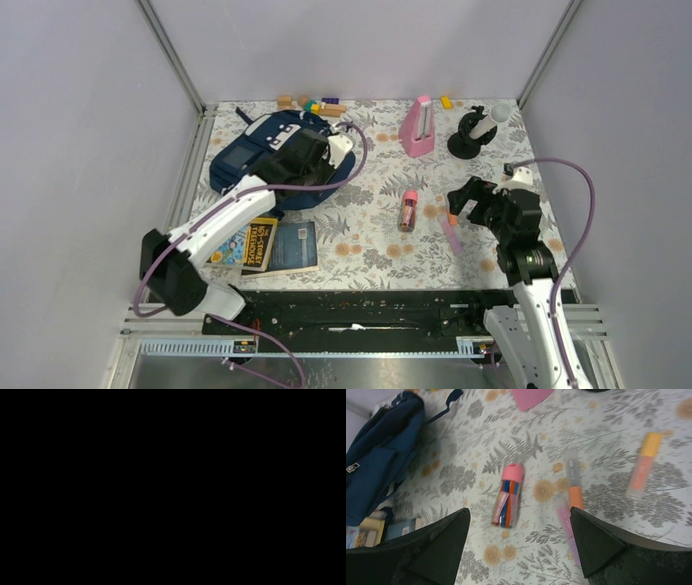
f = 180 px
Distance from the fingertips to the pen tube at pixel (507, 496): 19.3 cm.
